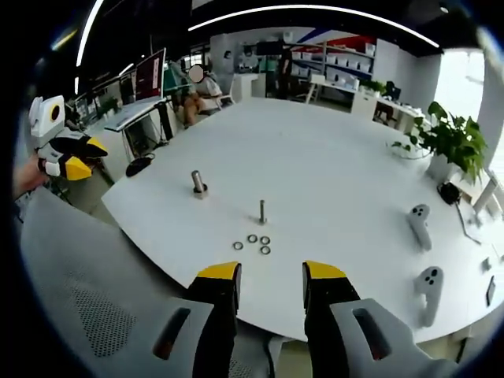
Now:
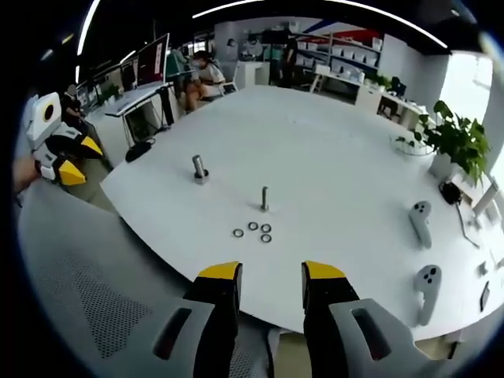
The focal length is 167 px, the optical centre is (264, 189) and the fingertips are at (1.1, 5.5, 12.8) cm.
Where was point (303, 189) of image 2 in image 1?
[300, 200]
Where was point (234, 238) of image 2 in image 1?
[234, 250]
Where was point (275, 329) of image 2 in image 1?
[276, 338]
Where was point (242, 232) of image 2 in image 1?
[241, 245]
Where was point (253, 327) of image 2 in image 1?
[253, 337]
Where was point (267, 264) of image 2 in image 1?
[266, 274]
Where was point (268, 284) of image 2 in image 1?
[268, 294]
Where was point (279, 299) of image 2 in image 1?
[279, 307]
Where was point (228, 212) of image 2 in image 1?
[227, 225]
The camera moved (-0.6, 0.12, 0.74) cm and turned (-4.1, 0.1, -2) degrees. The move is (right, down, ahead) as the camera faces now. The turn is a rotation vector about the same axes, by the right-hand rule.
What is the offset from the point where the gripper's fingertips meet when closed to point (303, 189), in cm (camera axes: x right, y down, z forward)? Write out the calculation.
Match in image 1: (300, 200)
Lens distortion: small
Without the rotation = (300, 200) rotated by (4.1, -0.1, 2) degrees = (299, 189)
Shift in x = 299 - 303 = -4 px, too small to triangulate
Depth by eye ≈ 35.6 cm
Right of the camera = (x - centre x) · depth / focal length = (303 - 264) · 35.6 / 167 = 8.3 cm
Down from the camera = (y - centre y) · depth / focal length = (189 - 189) · 35.6 / 167 = 0.0 cm
From the fingertips = (right, down, depth) - fingertips = (8.3, 0.0, 35.6) - (1.1, 5.5, 12.8) = (7.2, -5.5, 22.8) cm
Between the fingers? no
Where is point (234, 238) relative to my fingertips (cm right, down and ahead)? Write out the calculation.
Match in image 1: (234, 250)
Lens distortion: small
Without the rotation = (234, 250) rotated by (4.1, -0.1, 2) degrees = (233, 236)
Shift in y = 236 - 238 = -2 px, too small to triangulate
Depth by eye ≈ 27.3 cm
Right of the camera ≈ -5.1 cm
Down from the camera ≈ 8.3 cm
From the fingertips = (right, down, depth) - fingertips = (-5.1, 8.3, 27.3) - (1.1, 5.5, 12.8) = (-6.2, 2.8, 14.5) cm
Between the fingers? no
